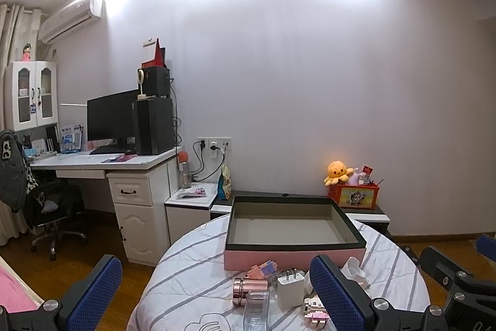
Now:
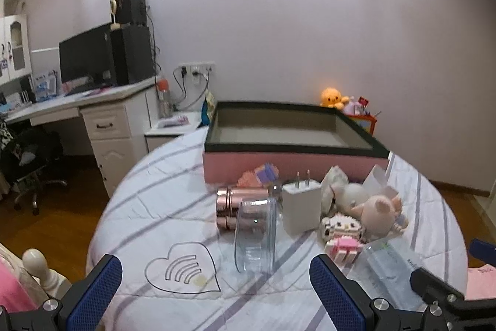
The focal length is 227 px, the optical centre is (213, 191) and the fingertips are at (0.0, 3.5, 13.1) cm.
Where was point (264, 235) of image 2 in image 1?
[263, 311]
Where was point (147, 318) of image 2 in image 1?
out of view
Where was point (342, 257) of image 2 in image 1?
[315, 324]
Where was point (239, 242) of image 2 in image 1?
[246, 314]
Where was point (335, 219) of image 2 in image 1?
[313, 300]
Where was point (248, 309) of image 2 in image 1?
out of view
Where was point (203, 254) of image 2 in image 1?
[222, 321]
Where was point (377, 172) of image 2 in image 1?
[352, 262]
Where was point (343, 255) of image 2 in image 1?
[315, 324]
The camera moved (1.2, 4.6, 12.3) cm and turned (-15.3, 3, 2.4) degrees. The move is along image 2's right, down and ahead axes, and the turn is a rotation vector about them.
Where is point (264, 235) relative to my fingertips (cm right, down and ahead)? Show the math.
Match in image 1: (263, 311)
Lens distortion: too large to triangulate
Depth ≈ 17.8 cm
Right of the camera ≈ 4.1 cm
Down from the camera ≈ 3.6 cm
Offset = (right, down, depth) - fingertips = (4.1, 3.6, 17.8) - (0.0, 3.5, 13.1) = (4.1, 0.1, 4.7) cm
Would closing now pinch that exact spot? no
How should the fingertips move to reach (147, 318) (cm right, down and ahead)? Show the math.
Match in image 1: out of view, so can't triangulate
Depth ≈ 16.0 cm
Right of the camera ≈ -5.5 cm
Down from the camera ≈ 10.5 cm
Offset = (right, down, depth) - fingertips = (-5.5, 10.5, 16.0) - (0.0, 3.5, 13.1) = (-5.5, 7.0, 2.9) cm
Would closing now pinch that exact spot? no
